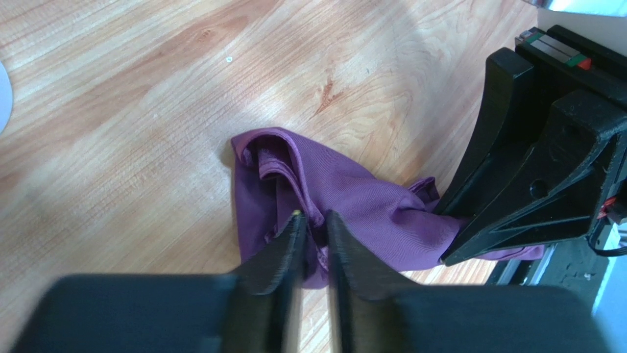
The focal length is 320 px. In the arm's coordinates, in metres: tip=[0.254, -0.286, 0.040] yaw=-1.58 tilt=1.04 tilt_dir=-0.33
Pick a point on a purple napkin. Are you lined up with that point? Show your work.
Purple napkin: pixel (295, 175)
Where the gripper would land if it went straight down: (316, 220)
Error right in the image ~ -0.009 m
Error up in the image ~ 0.021 m
Image right, in the arm's axes = (cos(yaw), sin(yaw)) = (cos(-1.58), sin(-1.58)) = (-0.009, -1.000)
Image up, in the arm's axes = (-sin(yaw), cos(yaw)) = (1.000, -0.009)
Move = error right * image right + error up * image up = -0.009 * (-0.009, -1.000) + 0.021 * (1.000, -0.009) = (0.021, 0.009) m
Target = tip + move = (0.254, -0.286) + (0.021, 0.009) = (0.275, -0.277) m
Length of the move = sqrt(0.021**2 + 0.009**2) = 0.023 m
Lined up (within 0.02 m)? 0.023 >= 0.02, so no
